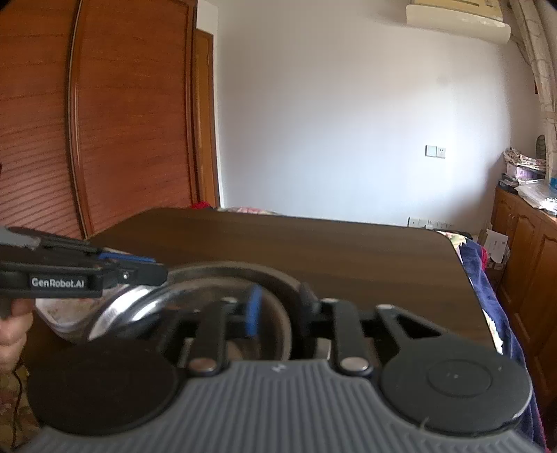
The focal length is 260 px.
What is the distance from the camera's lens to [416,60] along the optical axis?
1469 mm

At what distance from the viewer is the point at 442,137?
1609mm

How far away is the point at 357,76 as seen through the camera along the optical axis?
1.711m

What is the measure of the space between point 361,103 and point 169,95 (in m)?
1.415

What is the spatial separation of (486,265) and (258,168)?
81.79 inches

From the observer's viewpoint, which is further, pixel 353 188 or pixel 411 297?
pixel 353 188

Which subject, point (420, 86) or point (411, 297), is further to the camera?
point (420, 86)

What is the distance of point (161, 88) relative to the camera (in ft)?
3.390

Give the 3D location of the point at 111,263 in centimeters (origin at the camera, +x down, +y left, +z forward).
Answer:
(2.3, 11.0, 14.0)

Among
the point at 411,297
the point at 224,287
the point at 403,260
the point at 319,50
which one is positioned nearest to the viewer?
the point at 224,287

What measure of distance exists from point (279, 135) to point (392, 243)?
6.445 feet

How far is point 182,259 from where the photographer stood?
0.353 metres

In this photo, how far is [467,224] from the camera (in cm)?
172.0

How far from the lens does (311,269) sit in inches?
12.41

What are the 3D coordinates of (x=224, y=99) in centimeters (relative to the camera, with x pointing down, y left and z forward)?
(-123.2, 54.9, 221.2)

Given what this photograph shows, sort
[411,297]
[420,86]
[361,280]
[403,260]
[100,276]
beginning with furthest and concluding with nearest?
1. [420,86]
2. [403,260]
3. [361,280]
4. [411,297]
5. [100,276]

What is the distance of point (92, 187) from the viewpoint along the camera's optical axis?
0.803 m

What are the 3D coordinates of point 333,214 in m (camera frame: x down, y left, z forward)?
(-0.116, -0.447, 2.196)

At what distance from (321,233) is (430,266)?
0.180 metres

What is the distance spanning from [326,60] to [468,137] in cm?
128.4

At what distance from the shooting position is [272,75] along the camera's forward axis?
1.962 m

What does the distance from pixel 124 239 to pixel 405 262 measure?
490mm
